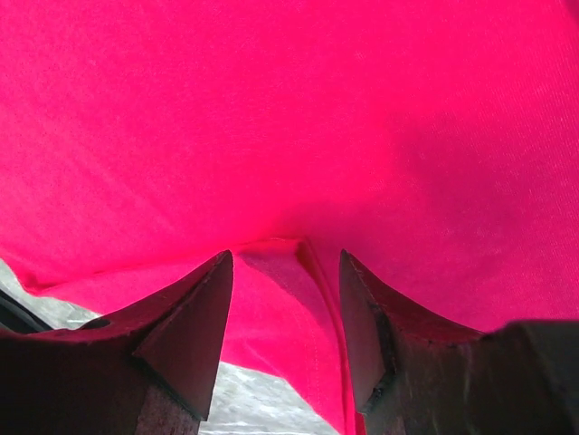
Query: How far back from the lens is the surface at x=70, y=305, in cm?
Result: about 23.8 cm
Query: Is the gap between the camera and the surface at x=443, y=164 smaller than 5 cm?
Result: nope
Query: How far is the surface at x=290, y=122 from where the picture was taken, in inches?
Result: about 4.9 in
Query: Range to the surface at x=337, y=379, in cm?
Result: about 18.5 cm
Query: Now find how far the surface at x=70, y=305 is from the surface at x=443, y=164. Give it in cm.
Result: about 24.8 cm
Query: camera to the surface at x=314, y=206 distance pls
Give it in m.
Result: about 0.141 m
